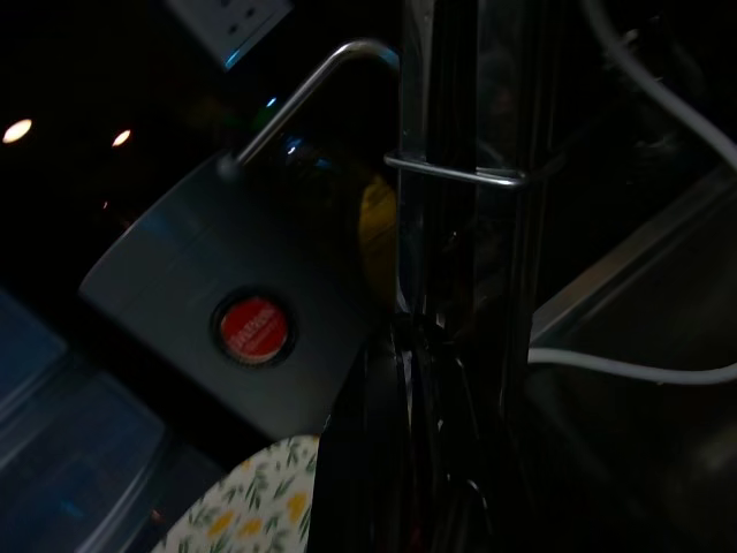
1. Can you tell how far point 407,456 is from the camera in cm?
6.7
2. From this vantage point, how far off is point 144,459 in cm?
36.8
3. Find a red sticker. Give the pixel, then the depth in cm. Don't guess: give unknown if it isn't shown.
249,327, 26.6 cm
